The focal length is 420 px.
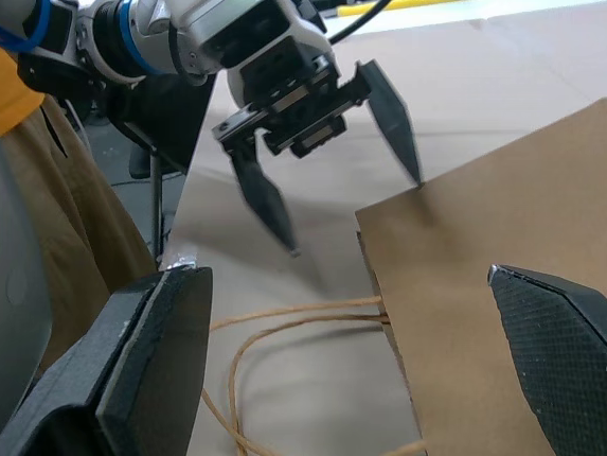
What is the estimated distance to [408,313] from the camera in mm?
196

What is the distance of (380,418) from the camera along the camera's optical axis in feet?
0.57

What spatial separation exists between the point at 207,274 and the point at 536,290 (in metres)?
0.07

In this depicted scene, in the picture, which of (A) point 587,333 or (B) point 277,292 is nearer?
(A) point 587,333

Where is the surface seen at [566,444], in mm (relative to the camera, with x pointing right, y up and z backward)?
(46, -38, -72)

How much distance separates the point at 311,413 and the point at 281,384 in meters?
0.02

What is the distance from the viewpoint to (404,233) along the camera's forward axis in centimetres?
22.0

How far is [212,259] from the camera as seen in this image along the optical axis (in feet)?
0.88

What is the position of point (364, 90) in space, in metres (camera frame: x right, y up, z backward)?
(0.035, 0.078, -0.239)

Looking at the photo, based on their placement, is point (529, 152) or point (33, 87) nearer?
point (529, 152)

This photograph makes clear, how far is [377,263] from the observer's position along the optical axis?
22.1 centimetres

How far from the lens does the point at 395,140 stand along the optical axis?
0.23 m

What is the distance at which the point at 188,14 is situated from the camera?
20.4 cm

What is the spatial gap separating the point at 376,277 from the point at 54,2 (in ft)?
0.98

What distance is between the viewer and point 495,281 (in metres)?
0.10

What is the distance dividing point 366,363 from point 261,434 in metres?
0.06

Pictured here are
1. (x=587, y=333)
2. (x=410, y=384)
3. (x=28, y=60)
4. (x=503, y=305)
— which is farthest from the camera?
(x=28, y=60)

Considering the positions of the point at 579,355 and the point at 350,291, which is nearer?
the point at 579,355

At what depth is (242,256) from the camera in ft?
0.87

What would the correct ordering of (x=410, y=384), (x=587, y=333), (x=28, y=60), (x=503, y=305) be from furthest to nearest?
(x=28, y=60)
(x=410, y=384)
(x=503, y=305)
(x=587, y=333)

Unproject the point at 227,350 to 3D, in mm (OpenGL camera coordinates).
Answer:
(-39, -63, -213)

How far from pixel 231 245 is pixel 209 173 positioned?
0.366 feet
